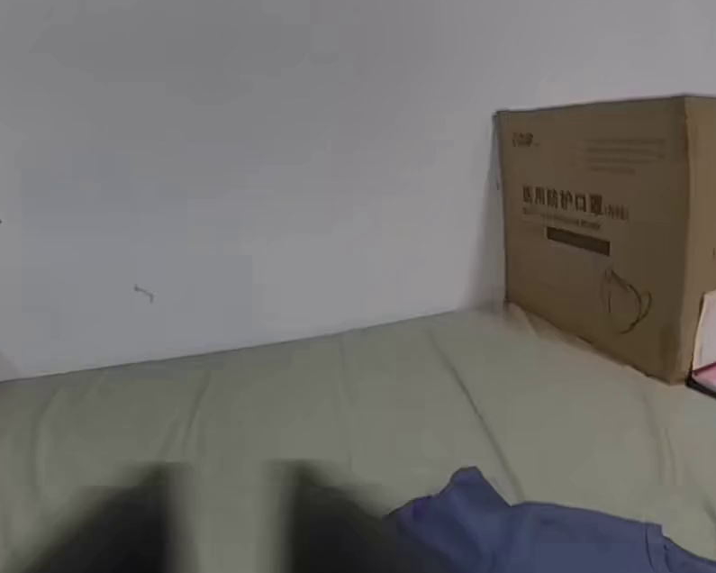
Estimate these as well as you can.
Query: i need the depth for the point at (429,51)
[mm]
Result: 1187 millimeters.
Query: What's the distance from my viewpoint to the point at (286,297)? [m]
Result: 1.202 meters.
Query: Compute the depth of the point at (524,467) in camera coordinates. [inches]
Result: 26.6 inches.
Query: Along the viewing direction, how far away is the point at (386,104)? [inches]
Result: 46.5 inches.
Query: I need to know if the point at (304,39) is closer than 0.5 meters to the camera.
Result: No.
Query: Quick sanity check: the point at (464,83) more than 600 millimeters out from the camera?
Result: Yes.
